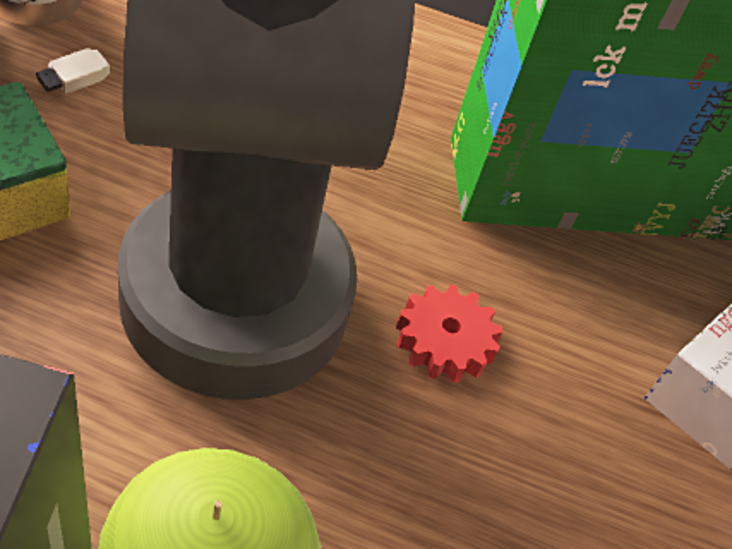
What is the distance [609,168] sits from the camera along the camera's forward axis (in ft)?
1.69

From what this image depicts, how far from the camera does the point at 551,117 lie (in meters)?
0.49

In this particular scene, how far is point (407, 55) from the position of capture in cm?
32.8

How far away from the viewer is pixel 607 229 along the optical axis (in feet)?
1.81

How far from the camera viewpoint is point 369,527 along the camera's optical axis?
425 mm

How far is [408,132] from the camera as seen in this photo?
0.57 metres

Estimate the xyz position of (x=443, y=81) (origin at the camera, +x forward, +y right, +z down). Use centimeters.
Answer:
(60.6, 4.3, -11.0)

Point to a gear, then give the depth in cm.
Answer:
(448, 333), 48.0 cm

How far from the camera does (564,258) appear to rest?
537 millimetres

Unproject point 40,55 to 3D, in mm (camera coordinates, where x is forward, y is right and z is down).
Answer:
(564, -182, -122)

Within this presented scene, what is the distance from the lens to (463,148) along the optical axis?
547 millimetres
